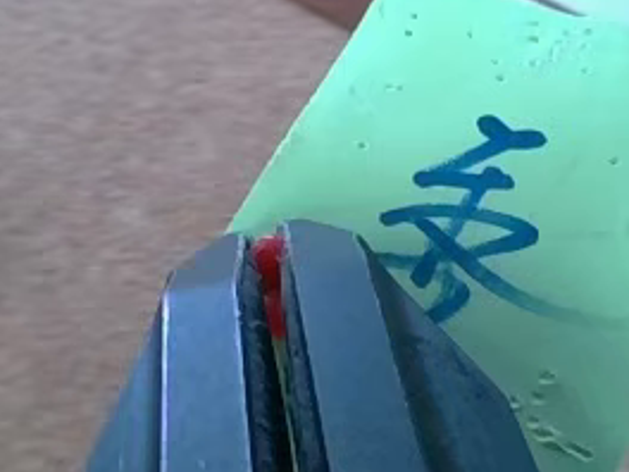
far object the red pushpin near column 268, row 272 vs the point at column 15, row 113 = point at column 15, row 113
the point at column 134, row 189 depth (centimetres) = 23.8
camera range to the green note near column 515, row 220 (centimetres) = 11.5
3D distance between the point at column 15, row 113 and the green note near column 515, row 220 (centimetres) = 18.0
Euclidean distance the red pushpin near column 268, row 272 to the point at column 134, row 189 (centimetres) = 13.8
